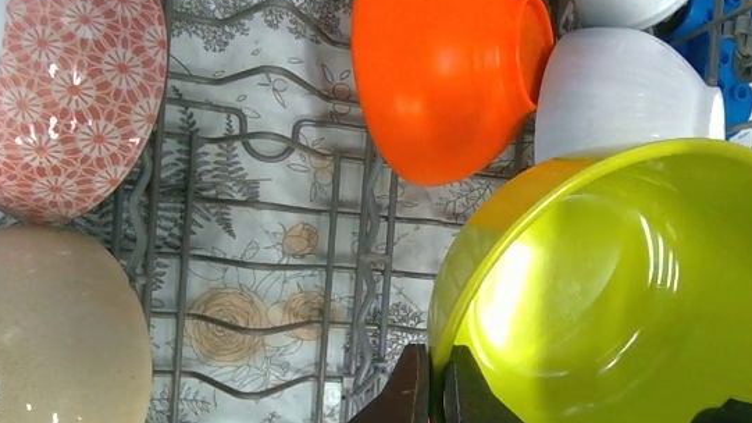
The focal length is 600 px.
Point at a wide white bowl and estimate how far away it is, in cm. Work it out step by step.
Location: (627, 98)
Opposite edges: (540, 98), (701, 80)
Apparent size = sqrt((701 - 540)^2 + (98 - 80)^2) = 162 px
Real size: about 7.3 cm
Distance = focal length * real size / apparent size = 600 * 7.3 / 162 = 27.0 cm
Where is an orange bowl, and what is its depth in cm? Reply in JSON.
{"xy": [451, 31], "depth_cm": 23.0}
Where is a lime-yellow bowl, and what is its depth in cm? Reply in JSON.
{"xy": [631, 288], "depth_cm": 19.1}
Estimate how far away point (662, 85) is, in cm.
25.1
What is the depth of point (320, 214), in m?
0.310
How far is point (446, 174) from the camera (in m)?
0.269
